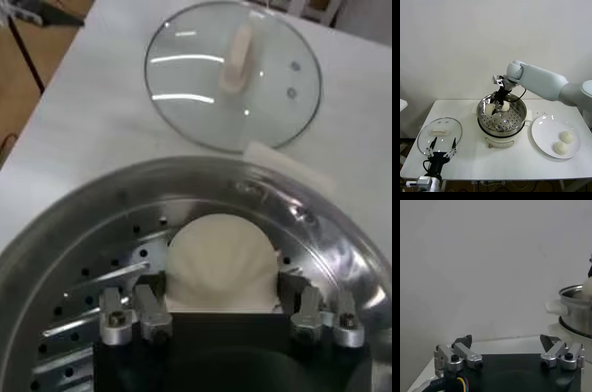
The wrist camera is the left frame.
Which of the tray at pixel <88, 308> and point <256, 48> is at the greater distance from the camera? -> point <256, 48>
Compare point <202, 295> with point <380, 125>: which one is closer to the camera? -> point <202, 295>
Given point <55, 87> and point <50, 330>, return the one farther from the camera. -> point <55, 87>
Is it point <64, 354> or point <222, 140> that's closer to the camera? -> point <64, 354>
